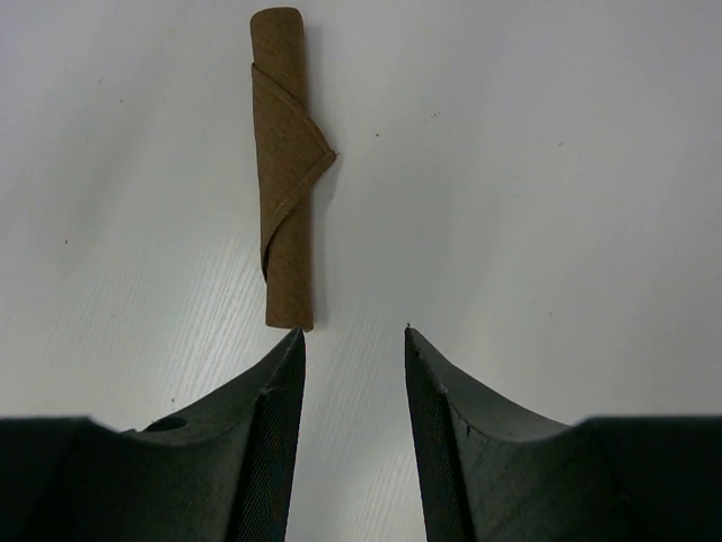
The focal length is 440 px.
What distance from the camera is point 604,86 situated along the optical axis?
355 millimetres

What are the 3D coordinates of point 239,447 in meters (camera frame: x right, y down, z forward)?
(-0.018, 0.026, 0.065)

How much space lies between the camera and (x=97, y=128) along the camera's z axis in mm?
397

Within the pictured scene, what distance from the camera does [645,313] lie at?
0.342 m

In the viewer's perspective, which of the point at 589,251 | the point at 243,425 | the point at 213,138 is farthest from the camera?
the point at 213,138

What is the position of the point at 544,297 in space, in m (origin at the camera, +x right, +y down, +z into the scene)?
(0.148, 0.020, 0.350)

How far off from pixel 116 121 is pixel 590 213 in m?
0.417

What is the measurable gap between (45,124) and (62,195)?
70 mm

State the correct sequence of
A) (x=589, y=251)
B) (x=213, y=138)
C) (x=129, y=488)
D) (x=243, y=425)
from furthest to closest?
(x=213, y=138), (x=589, y=251), (x=243, y=425), (x=129, y=488)

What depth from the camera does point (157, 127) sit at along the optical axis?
0.392 meters

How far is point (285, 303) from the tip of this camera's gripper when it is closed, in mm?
199

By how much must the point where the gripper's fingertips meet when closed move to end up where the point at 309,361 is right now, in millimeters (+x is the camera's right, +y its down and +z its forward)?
(-39, 54, 216)

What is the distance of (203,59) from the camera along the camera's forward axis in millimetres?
391

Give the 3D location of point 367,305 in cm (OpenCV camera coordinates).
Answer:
(0.7, 2.7, 36.4)

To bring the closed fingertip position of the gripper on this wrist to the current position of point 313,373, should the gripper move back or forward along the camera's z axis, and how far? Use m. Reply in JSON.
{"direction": "forward", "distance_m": 0.216}

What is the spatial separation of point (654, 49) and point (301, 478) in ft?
1.483

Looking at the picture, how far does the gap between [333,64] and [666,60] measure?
0.890 ft

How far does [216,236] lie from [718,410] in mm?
422

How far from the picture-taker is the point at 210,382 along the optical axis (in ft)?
1.222

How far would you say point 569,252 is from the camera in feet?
1.150

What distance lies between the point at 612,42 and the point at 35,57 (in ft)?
1.681

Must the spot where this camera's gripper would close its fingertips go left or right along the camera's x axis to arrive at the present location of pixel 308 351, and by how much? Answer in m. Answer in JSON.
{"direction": "left", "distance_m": 0.040}

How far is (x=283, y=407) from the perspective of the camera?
0.330ft

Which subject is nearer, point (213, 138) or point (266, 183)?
point (266, 183)

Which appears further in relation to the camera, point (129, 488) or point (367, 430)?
point (367, 430)

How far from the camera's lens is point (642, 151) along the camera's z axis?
350 mm

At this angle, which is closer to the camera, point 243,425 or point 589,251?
point 243,425
